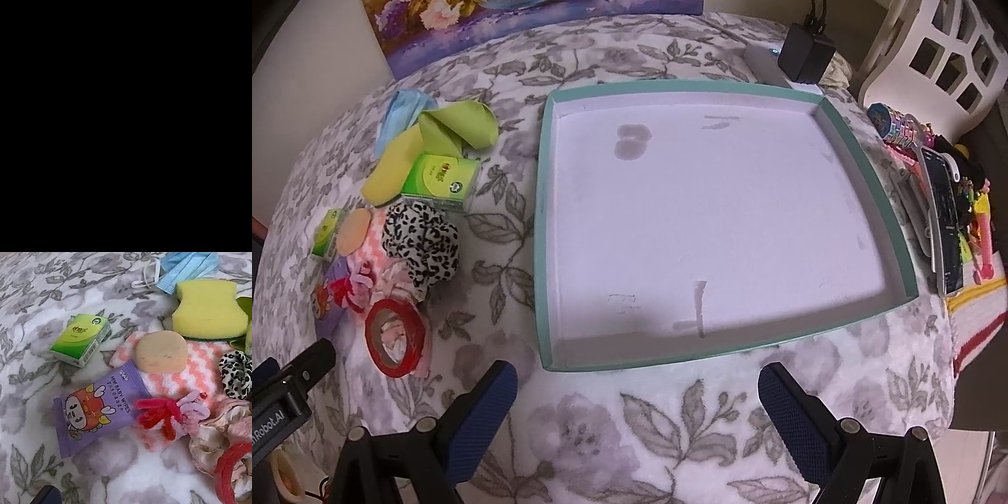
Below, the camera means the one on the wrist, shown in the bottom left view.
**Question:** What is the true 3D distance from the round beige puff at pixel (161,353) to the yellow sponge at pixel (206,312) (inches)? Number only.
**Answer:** 2.8

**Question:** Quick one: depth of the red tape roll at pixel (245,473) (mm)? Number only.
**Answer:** 152

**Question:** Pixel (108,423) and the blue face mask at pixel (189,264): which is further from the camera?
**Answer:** blue face mask at pixel (189,264)

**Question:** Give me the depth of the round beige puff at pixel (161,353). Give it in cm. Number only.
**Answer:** 19.4

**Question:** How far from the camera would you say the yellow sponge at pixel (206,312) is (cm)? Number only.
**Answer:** 21.2

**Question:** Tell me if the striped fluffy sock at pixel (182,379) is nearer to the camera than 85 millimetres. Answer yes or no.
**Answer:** No

